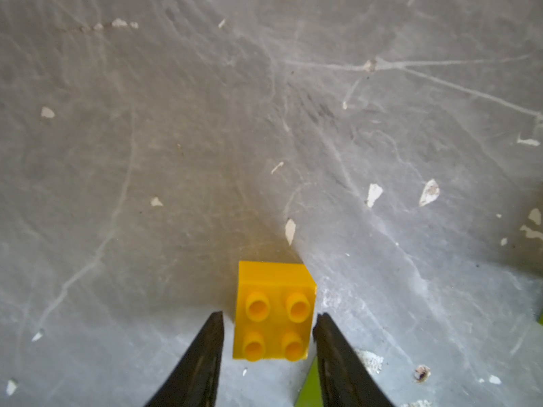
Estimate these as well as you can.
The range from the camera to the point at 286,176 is 10.2 cm.
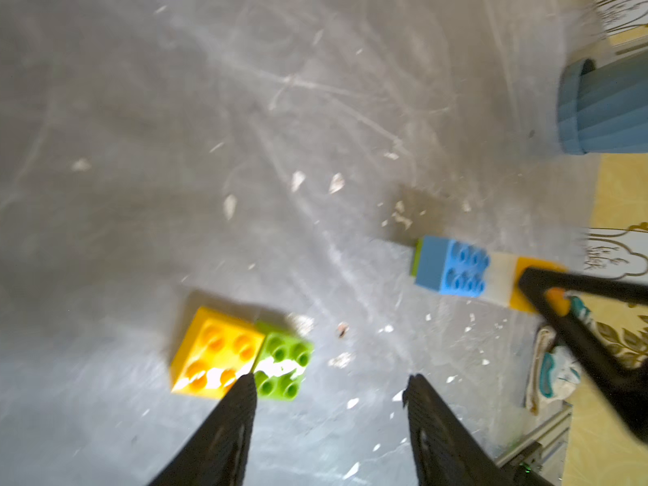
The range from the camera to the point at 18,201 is 10.2 cm.
